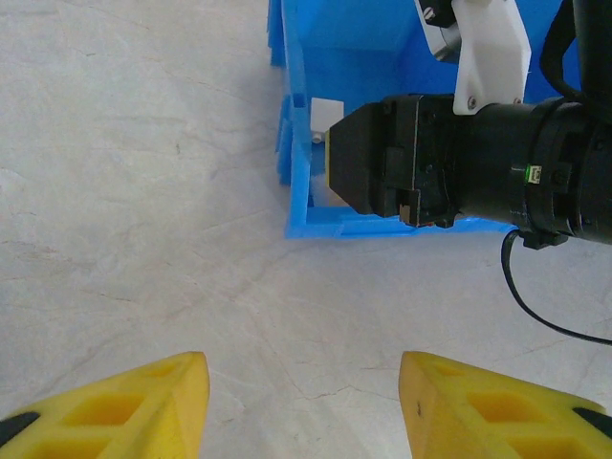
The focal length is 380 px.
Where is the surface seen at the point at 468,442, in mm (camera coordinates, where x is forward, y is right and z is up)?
(58, 26, -33)

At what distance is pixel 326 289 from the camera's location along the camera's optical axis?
318mm

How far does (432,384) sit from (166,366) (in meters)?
0.055

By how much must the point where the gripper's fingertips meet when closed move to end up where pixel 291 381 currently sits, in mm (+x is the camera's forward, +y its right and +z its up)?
(196, -8, -81)

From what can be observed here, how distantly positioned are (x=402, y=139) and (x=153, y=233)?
223mm

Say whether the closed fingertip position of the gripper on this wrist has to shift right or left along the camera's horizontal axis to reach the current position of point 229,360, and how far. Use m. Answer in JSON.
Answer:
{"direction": "left", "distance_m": 0.056}

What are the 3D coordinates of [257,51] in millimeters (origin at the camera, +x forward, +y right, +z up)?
(393, -45, 189)

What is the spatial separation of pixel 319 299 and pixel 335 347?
40mm

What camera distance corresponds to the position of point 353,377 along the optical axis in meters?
0.296

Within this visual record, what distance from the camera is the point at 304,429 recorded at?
0.914 feet

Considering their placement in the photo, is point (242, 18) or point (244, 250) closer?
point (244, 250)

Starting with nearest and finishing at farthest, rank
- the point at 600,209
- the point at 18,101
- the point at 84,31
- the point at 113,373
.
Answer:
the point at 600,209 → the point at 113,373 → the point at 18,101 → the point at 84,31

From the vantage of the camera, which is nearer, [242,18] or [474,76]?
[474,76]

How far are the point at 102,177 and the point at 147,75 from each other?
11.6 cm

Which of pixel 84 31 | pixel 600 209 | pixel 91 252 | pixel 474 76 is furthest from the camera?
pixel 84 31

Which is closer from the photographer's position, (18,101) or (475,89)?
(475,89)

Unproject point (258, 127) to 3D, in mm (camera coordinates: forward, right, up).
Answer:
(361, -40, 99)

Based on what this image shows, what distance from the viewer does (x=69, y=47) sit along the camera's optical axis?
0.363 m

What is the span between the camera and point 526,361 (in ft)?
1.049

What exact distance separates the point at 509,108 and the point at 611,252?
30.4cm

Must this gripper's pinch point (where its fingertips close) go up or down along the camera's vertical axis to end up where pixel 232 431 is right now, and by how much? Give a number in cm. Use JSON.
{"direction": "down", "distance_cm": 11.1}

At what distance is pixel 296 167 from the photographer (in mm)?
245

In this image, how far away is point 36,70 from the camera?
1.148ft

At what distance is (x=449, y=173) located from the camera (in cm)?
18.3

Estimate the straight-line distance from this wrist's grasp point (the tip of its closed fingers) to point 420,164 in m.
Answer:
0.118

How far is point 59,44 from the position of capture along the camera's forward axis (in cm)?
36.3

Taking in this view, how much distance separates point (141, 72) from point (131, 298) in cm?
22.2
